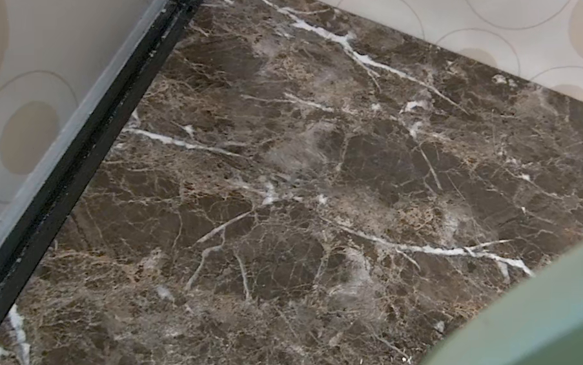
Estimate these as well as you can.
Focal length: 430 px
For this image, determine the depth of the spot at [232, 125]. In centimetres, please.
40.3

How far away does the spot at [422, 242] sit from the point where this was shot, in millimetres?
355

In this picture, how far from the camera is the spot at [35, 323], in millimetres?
339

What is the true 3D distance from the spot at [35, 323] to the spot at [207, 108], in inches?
7.5

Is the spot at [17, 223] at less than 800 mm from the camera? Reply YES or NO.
YES

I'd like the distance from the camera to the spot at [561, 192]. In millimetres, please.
372

